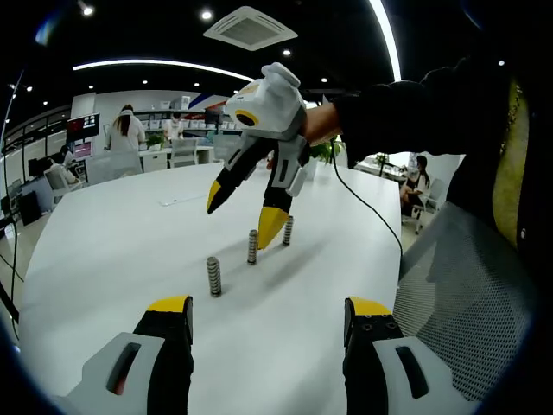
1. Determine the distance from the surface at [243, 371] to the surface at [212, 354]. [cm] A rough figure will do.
It comes to 4 cm.
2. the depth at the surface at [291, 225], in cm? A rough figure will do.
Close to 33 cm.
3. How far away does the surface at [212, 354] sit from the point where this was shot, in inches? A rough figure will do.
I'd estimate 5 in.
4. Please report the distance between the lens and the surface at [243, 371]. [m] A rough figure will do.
It's about 0.13 m away.
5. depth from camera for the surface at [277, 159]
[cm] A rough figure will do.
That's 20 cm.
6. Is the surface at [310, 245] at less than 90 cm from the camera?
Yes.
